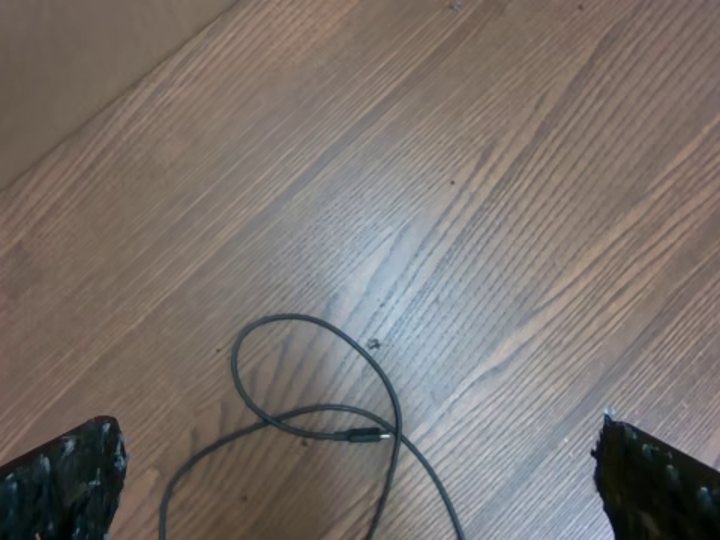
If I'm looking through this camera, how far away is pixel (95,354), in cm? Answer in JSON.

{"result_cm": 37.9}

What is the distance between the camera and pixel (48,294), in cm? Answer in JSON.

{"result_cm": 38.9}

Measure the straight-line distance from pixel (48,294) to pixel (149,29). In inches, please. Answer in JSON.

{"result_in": 9.1}

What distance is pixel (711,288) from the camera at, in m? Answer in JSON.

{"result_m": 0.389}

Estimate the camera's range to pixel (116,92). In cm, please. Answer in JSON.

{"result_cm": 42.1}

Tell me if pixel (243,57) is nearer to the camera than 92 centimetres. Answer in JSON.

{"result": true}

